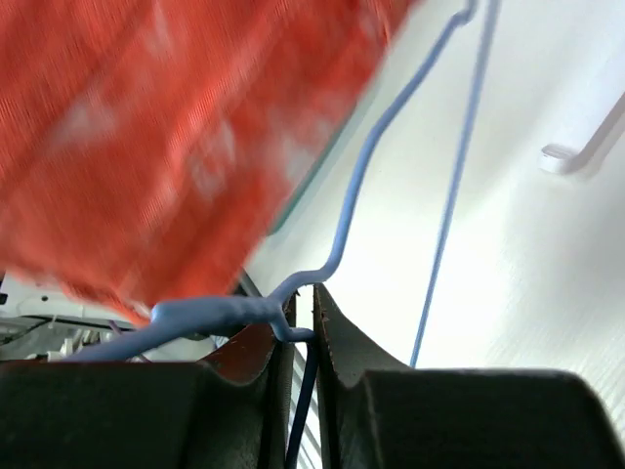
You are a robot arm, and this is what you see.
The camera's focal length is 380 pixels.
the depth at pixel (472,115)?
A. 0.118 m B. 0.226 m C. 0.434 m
C. 0.434 m
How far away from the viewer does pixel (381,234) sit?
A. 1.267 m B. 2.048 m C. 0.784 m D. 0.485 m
D. 0.485 m
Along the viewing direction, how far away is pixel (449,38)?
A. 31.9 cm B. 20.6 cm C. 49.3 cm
C. 49.3 cm
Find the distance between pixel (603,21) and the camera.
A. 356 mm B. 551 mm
A. 356 mm
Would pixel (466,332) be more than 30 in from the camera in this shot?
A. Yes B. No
B. No
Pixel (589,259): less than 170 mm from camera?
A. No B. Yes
A. No
